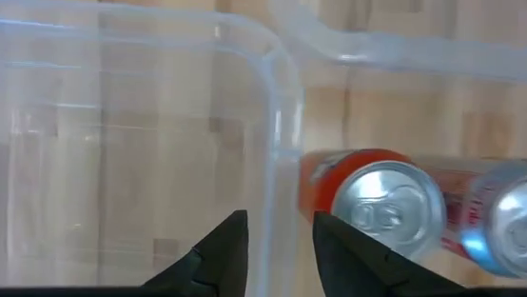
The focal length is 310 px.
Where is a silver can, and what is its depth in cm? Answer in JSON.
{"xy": [389, 200], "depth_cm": 14.6}
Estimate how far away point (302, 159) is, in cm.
26.8
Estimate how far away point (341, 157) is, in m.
0.170
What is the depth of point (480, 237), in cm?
15.5
